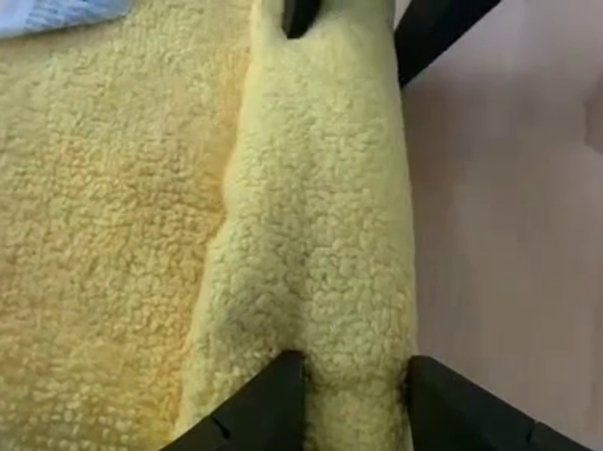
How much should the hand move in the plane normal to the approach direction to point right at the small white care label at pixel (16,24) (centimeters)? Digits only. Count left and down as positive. +8.7, -7.5
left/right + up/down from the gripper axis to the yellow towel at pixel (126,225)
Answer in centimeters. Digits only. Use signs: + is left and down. +5.3, -2.9
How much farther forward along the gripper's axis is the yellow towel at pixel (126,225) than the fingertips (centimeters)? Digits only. 1.9
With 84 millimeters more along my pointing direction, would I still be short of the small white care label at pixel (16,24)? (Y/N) N
